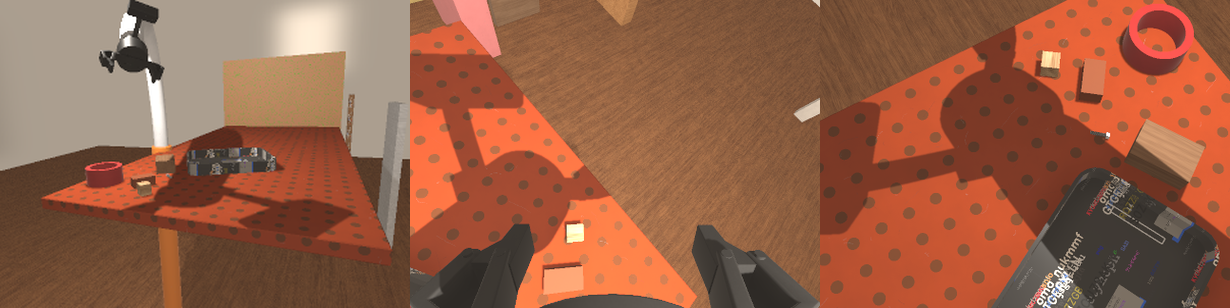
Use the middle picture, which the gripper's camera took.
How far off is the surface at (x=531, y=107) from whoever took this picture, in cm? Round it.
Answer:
46 cm
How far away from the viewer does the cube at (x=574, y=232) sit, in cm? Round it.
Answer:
36 cm
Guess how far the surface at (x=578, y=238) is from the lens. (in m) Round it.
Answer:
0.36 m
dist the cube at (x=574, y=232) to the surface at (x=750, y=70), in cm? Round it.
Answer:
248 cm
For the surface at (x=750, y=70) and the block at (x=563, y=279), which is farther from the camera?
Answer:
the surface at (x=750, y=70)
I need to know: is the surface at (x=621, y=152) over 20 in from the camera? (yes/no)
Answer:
yes
